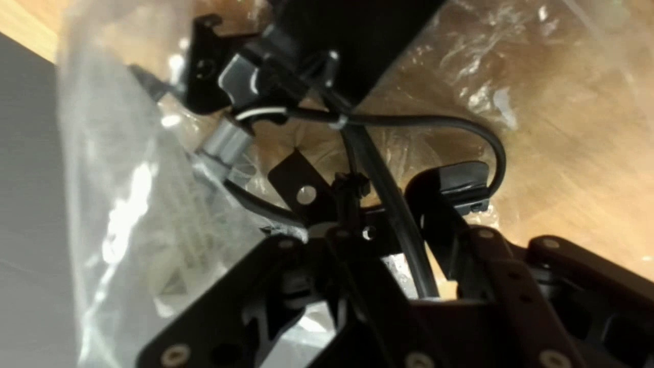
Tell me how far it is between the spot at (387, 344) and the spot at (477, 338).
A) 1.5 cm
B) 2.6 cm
B
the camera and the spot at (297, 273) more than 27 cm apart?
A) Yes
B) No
B
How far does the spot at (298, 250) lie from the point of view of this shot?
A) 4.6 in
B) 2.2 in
A
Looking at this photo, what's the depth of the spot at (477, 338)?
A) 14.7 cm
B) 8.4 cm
B
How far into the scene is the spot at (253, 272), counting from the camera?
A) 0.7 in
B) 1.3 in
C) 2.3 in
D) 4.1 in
D
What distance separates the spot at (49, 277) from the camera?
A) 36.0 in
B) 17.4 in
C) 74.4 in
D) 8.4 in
B
